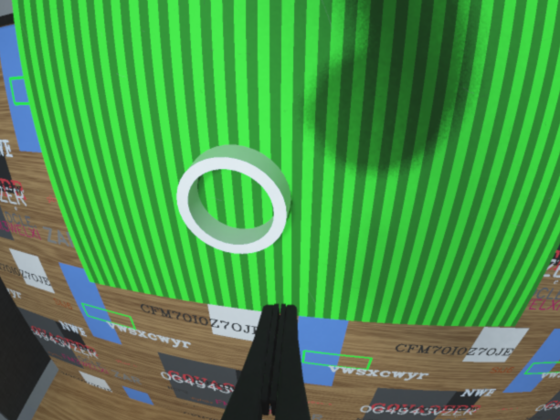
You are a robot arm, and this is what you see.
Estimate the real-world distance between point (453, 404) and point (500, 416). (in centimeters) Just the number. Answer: 12.9
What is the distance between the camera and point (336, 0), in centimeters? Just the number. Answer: 22.6
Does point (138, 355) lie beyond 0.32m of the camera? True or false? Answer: True.
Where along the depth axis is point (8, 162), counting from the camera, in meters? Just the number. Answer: 0.363
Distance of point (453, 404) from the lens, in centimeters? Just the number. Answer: 48.4
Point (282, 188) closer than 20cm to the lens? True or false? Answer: False.
